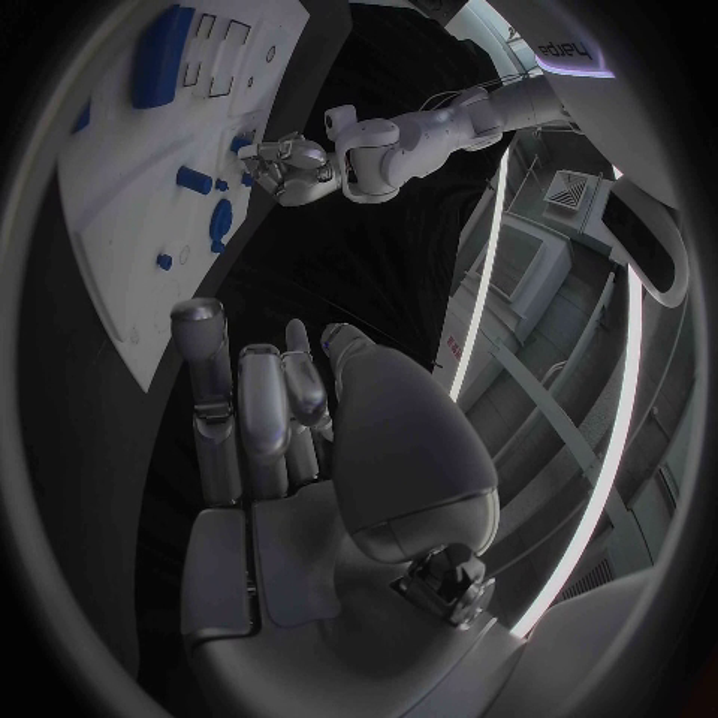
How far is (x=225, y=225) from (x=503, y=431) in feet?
8.61

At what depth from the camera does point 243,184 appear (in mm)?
250

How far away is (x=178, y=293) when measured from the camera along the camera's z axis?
181 mm

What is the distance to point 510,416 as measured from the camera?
1830 mm

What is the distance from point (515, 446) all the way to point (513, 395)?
46.3 cm

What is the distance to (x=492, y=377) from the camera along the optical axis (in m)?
2.12

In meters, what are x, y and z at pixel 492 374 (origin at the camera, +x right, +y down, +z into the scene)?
(1.681, 0.141, 2.091)

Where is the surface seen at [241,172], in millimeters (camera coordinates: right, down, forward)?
(-162, -219, 220)

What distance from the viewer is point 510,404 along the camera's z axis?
1.86 meters

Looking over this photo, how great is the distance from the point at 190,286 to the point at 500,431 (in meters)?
2.64

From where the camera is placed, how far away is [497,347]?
6.424ft

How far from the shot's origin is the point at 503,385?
197.9cm

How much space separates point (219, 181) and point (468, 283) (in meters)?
2.81

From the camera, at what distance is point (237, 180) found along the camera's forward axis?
0.722ft

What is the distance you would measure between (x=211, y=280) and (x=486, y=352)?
8.343 ft

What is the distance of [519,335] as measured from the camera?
6.344ft

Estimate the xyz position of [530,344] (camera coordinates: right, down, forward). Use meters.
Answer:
(2.138, -0.147, 1.883)
